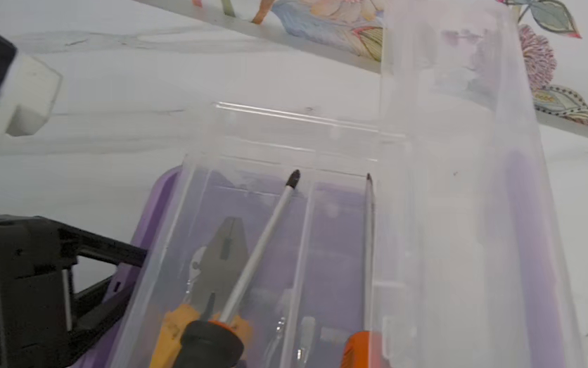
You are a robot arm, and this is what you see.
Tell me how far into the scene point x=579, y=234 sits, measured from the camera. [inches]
15.6 in.

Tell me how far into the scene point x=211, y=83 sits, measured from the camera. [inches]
20.0 in.

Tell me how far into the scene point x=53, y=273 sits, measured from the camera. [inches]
9.0 in.

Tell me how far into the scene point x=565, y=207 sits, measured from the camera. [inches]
16.4 in.

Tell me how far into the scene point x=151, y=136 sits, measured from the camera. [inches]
18.3 in.

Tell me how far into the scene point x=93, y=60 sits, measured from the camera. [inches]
20.6 in.

